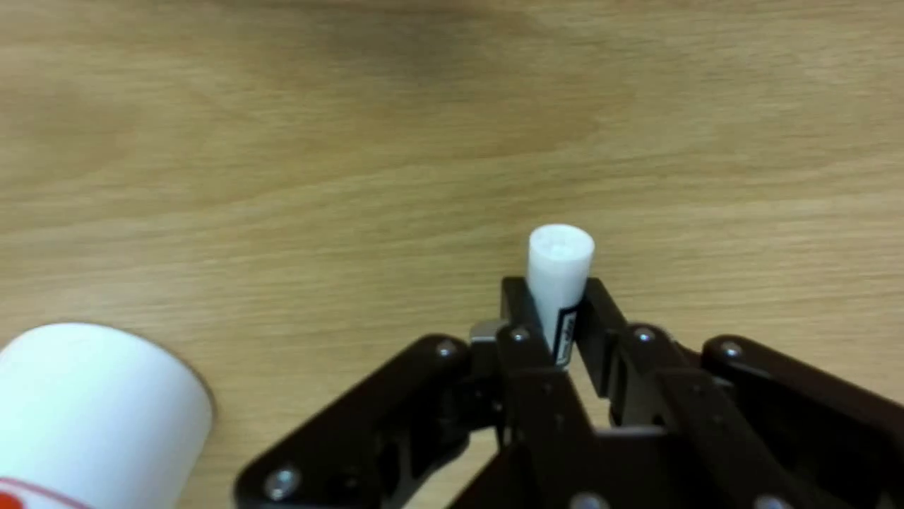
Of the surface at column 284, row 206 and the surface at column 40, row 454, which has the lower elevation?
The surface at column 284, row 206 is lower.
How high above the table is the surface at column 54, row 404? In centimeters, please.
Its height is 4.2 centimeters.
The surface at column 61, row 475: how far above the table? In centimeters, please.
Its height is 6.5 centimeters.
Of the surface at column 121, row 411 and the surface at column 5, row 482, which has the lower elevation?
It's the surface at column 121, row 411.
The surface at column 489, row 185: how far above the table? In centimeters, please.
It's 0.0 centimeters up.
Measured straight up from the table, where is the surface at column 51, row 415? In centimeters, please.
Its height is 4.6 centimeters.
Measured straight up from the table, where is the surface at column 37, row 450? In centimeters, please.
It's 6.0 centimeters up.
